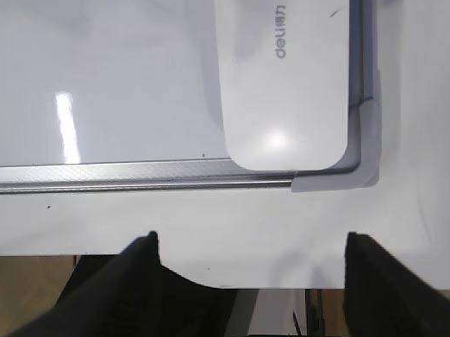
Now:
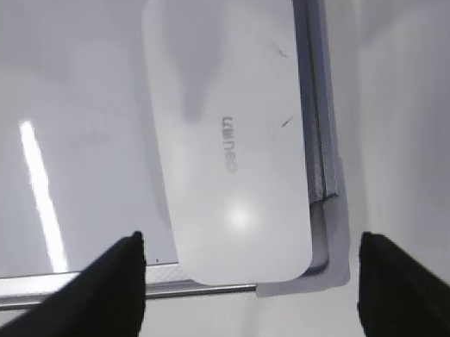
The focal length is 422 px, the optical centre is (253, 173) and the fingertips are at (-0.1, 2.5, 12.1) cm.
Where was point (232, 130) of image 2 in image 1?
[284, 18]
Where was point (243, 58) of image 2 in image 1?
out of view
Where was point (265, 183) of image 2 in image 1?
[310, 70]
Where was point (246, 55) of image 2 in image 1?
out of view
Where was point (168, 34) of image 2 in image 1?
out of view
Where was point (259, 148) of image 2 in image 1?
[307, 36]
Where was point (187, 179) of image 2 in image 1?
[240, 64]
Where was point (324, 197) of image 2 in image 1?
[361, 101]
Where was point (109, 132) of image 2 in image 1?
[170, 31]
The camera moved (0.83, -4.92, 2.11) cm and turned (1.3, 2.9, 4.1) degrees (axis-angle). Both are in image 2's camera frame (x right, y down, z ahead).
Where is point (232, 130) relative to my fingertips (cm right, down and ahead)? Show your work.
In image 1: (284, 18)
Lens distortion: small
Corrected for the turn = (284, 18) rotated by (-1.3, -2.9, -4.1) degrees = (252, 28)
Shift in y = 28 − 130 = -102 px
Pixels from centre = 28 − 173 = -145 px
Depth = (focal length × move down − pixels from centre × move ahead) ÷ shift = (422 × (-4.92) − (-145) × 2.11) ÷ (-102) = (-2076.24 − (-305.95)) ÷ (-102) = -1770.29 ÷ (-102) = 17.4 cm
Right of the camera = (x − centre x) × depth ÷ focal length = (232 − 253) × 17.4 ÷ 422 = -0.9 cm
Down from the camera = (y − centre y) × depth ÷ focal length = (130 − 173) × 17.4 ÷ 422 = -1.8 cm
From the fingertips = (right, down, depth) − fingertips = (-0.9, -1.8, 17.4) − (-0.1, 2.5, 12.1) = (-0.8, -4.3, 5.3) cm
Would the fingertips close on that exact spot? no
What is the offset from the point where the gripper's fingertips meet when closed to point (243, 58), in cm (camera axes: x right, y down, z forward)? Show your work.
In image 1: out of view, so can't triangulate
Depth ≈ 17.0 cm
Right of the camera = (x − centre x) × depth ÷ focal length = (243 − 253) × 17.0 ÷ 422 = -0.4 cm
Down from the camera = (y − centre y) × depth ÷ focal length = (58 − 173) × 17.0 ÷ 422 = -4.6 cm
From the fingertips = (right, down, depth) − fingertips = (-0.4, -4.6, 17.0) − (-0.1, 2.5, 12.1) = (-0.3, -7.1, 4.9) cm
Would the fingertips close on that exact spot? no
